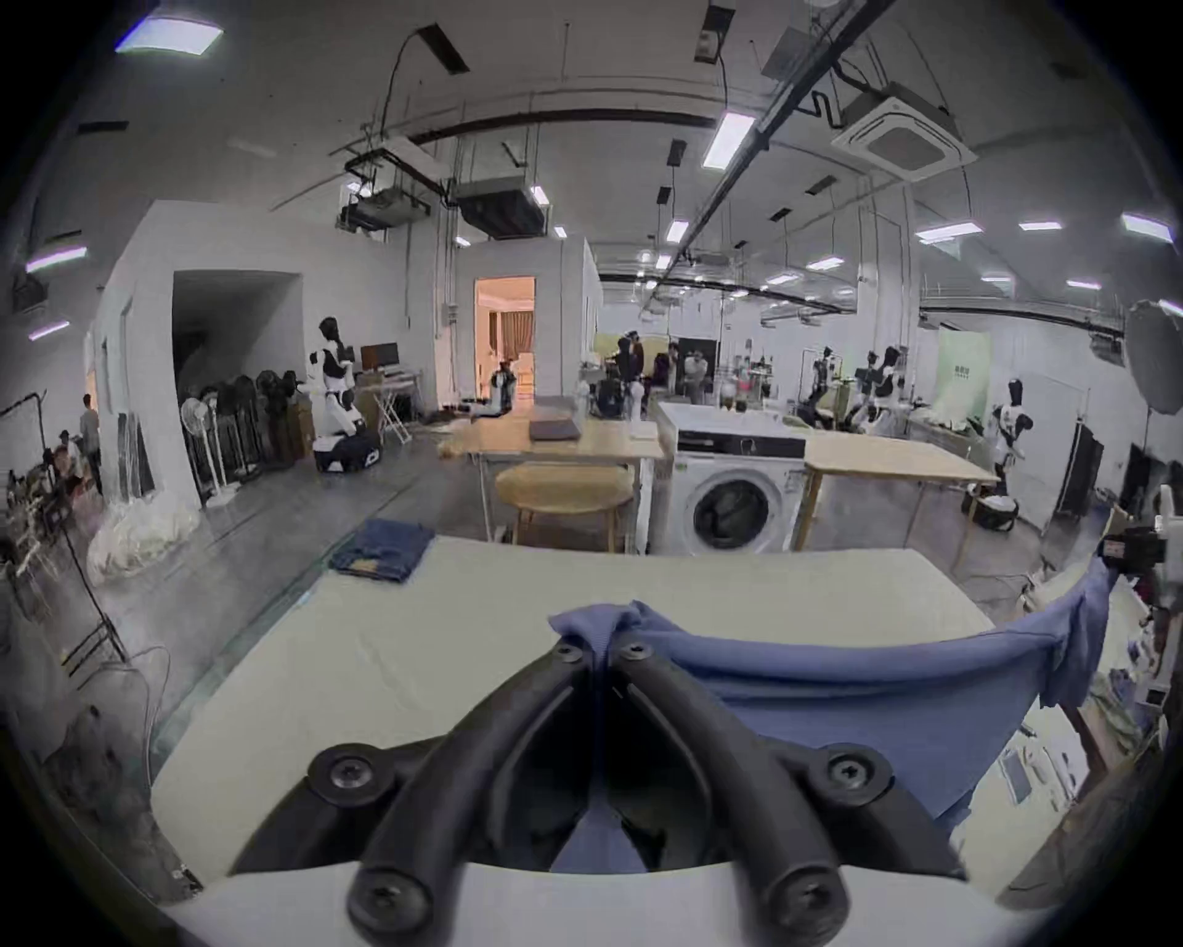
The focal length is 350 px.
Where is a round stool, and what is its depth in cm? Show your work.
Position in the image: (532, 488)
Edges: (506, 503), (616, 509)
Size in the image = √((616 − 506)² + (509 − 503)²) = 110 px
Physical size ≈ 52.5 cm
Depth = focal length × physical size / size in the image = 350 × 52.5 / 110 = 167.0 cm
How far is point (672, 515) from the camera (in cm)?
143.9
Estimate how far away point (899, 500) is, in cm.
266.6
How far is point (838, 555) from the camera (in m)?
0.96
